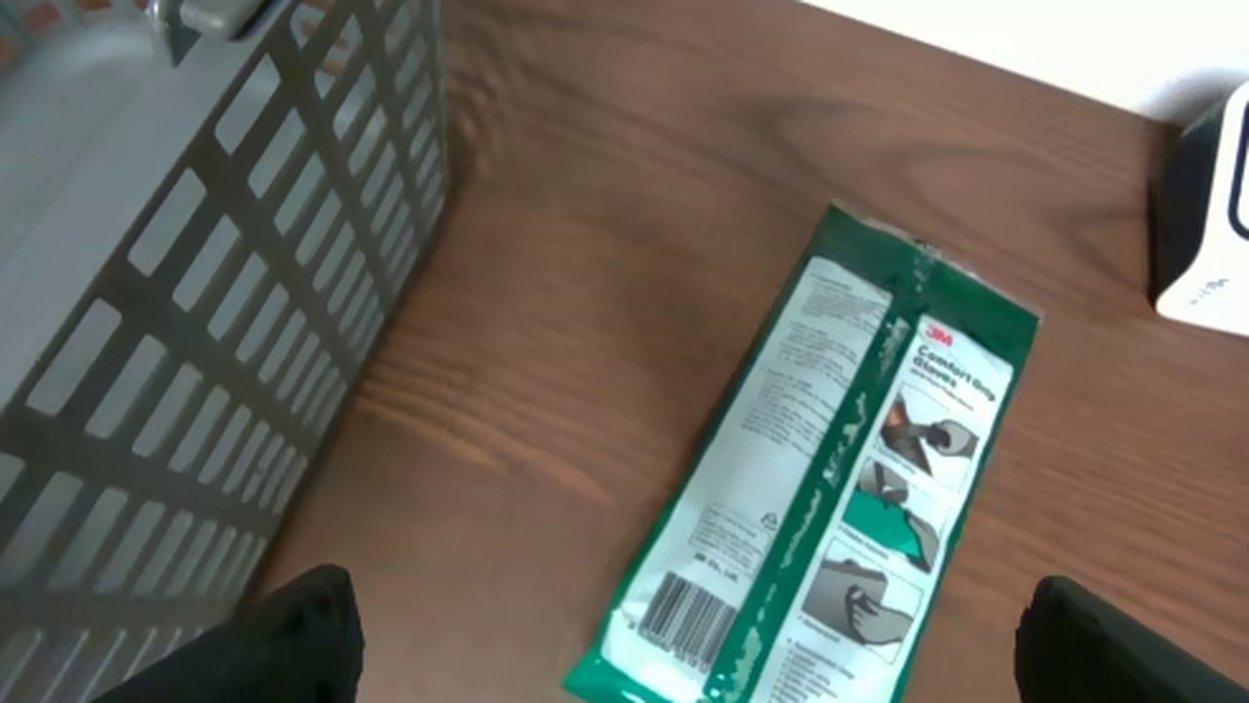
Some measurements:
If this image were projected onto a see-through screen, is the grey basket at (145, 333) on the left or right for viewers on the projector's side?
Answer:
left
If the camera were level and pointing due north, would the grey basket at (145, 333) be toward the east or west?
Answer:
west
